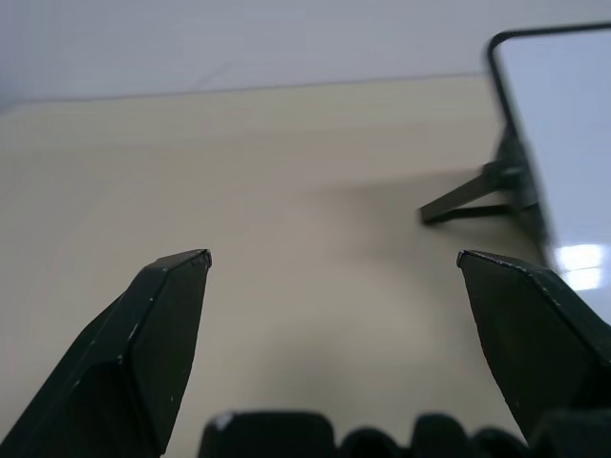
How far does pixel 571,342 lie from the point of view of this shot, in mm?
63 mm
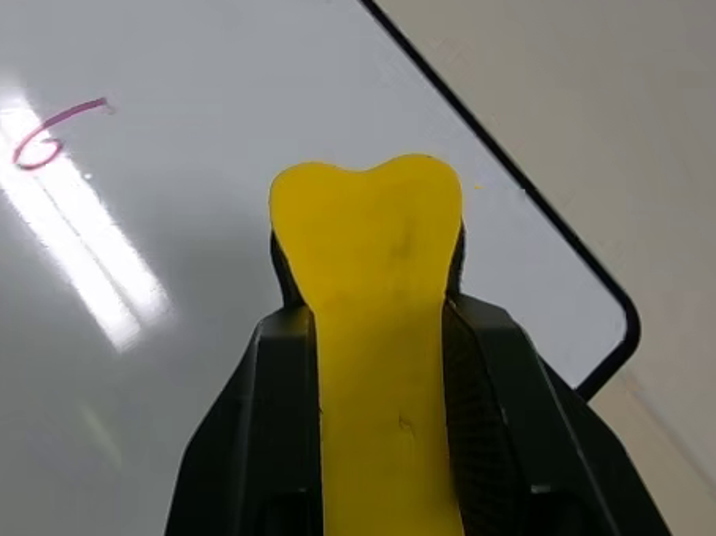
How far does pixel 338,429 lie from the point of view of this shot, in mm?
88 mm
